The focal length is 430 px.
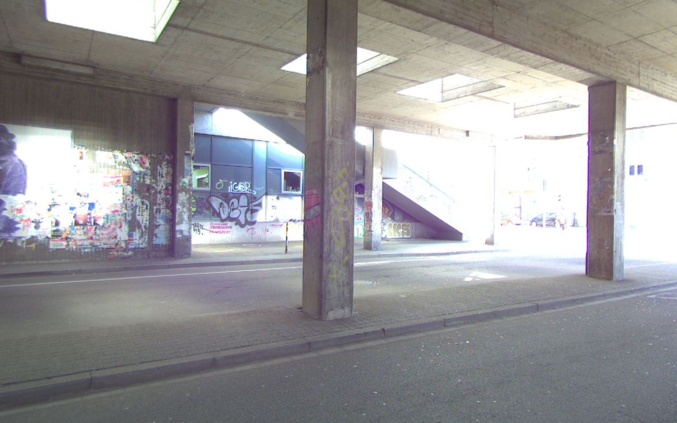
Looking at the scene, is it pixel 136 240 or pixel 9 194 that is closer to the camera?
pixel 9 194

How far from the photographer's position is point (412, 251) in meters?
15.8

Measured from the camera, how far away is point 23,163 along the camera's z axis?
33.4 feet

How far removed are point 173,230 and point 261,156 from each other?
623 cm

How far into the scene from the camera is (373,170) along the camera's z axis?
15989 mm

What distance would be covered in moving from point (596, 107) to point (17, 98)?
529 inches

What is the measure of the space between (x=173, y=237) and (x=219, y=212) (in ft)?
14.6

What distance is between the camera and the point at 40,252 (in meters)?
10.4

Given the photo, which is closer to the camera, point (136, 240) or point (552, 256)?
point (136, 240)

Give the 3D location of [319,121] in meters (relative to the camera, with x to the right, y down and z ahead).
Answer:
(-0.24, -1.07, 5.22)

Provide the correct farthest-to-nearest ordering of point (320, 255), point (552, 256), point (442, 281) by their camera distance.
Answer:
point (552, 256), point (442, 281), point (320, 255)

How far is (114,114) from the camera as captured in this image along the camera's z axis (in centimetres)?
1130

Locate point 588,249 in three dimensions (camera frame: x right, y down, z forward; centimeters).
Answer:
(542, 80, 946)

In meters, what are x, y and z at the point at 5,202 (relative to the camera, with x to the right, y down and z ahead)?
(-8.08, -0.21, 10.02)

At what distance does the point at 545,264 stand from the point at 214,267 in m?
8.85

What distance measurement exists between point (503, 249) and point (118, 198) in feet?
45.7

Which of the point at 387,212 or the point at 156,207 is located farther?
the point at 387,212

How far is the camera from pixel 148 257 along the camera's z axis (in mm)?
11357

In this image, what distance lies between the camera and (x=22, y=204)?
1019cm

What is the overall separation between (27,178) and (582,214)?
43.3 feet

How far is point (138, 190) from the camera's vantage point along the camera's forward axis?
11.7 m

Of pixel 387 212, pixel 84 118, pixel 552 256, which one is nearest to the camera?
pixel 84 118

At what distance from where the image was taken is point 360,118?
15.7 m
